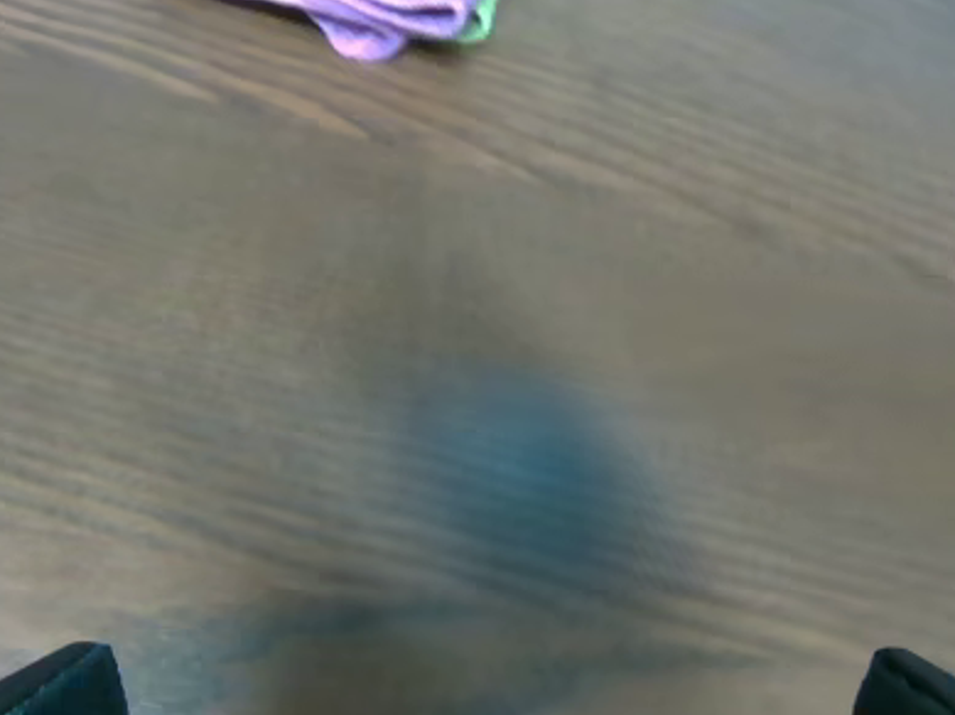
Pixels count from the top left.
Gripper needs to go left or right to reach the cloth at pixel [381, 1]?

That's left.

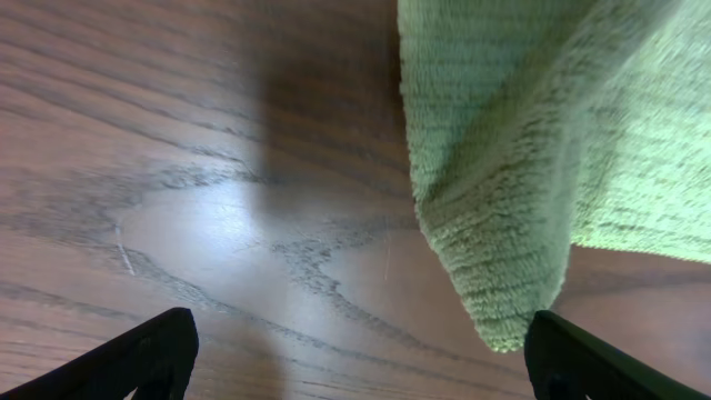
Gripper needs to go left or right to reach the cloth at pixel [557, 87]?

That's right.

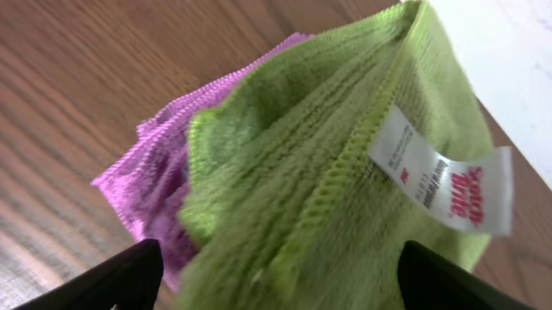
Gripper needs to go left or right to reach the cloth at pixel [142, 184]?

That's left.

